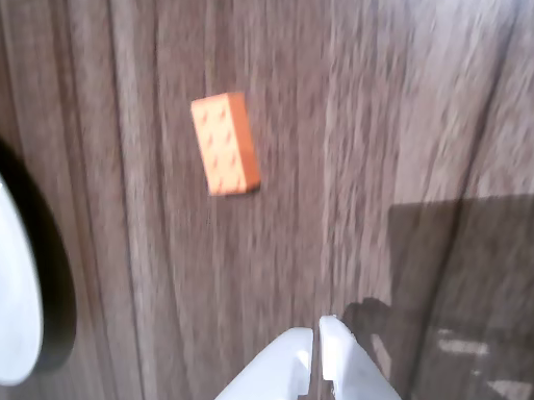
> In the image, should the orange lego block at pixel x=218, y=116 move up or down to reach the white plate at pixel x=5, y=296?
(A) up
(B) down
B
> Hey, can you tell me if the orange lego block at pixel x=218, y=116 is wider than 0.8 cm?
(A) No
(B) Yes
B
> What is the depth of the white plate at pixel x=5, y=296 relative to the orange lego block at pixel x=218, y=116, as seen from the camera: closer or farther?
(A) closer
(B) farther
B
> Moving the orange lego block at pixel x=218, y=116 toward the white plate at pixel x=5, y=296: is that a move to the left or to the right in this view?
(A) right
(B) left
B
